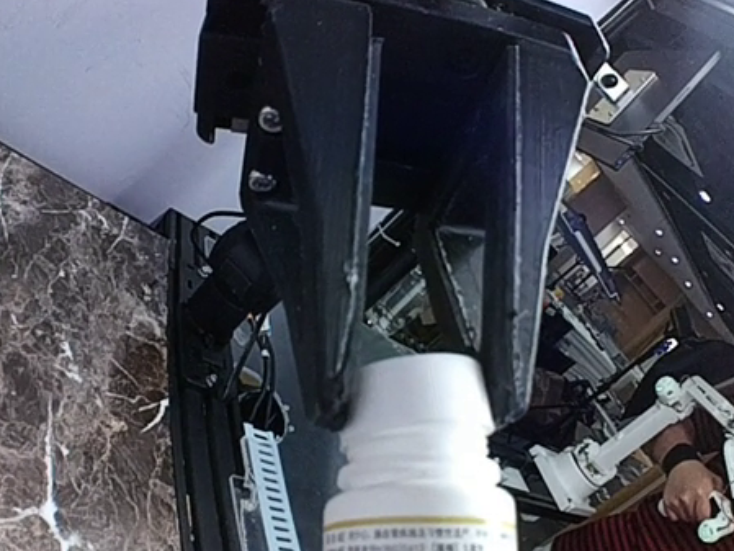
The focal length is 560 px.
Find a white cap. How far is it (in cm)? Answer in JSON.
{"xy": [427, 386], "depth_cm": 9.3}
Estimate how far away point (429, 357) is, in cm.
9.7
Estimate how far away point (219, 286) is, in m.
0.565
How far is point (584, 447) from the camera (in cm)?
102.6
